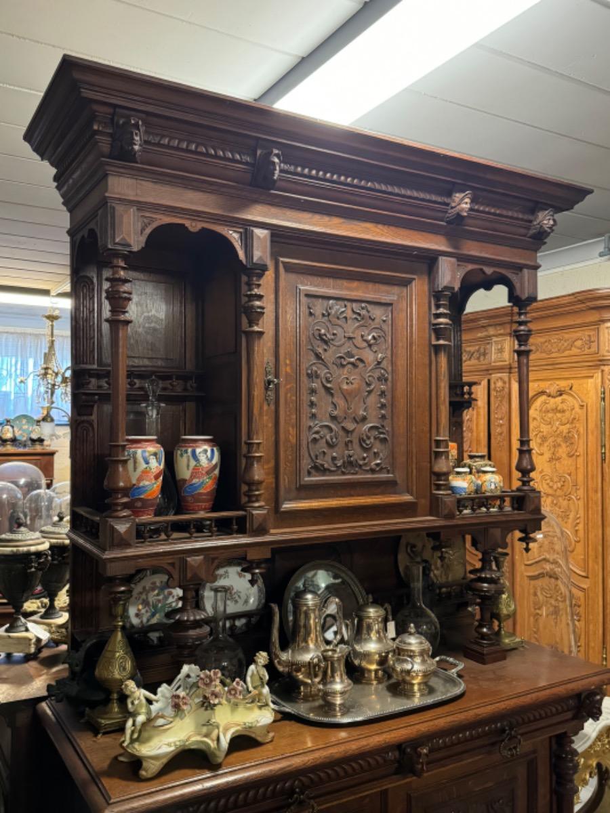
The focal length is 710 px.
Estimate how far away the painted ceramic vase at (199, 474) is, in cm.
179.1
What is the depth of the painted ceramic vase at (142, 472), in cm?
170.0
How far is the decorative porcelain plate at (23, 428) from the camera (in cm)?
548.8
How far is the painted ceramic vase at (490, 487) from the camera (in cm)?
224.0
